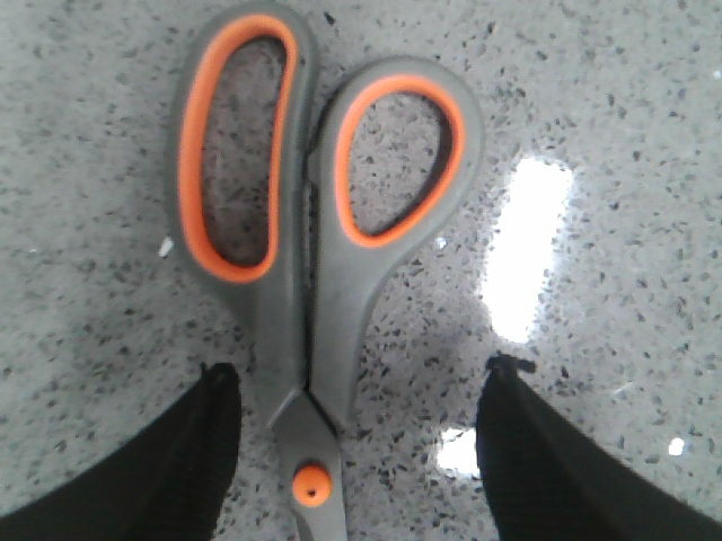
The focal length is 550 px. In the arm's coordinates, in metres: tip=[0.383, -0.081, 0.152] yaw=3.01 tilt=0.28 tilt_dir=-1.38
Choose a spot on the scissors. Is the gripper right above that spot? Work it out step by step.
Scissors: at (305, 383)
Going straight down, the gripper lands at: (367, 365)
Error right in the picture ~ -0.016 m
Error up in the picture ~ -0.005 m
Picture right, in the arm's axes = (cos(yaw), sin(yaw)) = (cos(3.01), sin(3.01)) = (-0.991, 0.131)
Picture up, in the arm's axes = (-sin(yaw), cos(yaw)) = (-0.131, -0.991)
Move = error right * picture right + error up * picture up = -0.016 * (-0.991, 0.131) + (-0.005) * (-0.131, -0.991) = (0.017, 0.003) m
Target = tip + move = (0.383, -0.081) + (0.017, 0.003) = (0.400, -0.078) m
Distance to move = sqrt(0.017**2 + 0.003**2) = 0.017 m
Lined up (within 0.02 m)? 0.017 < 0.02, so yes
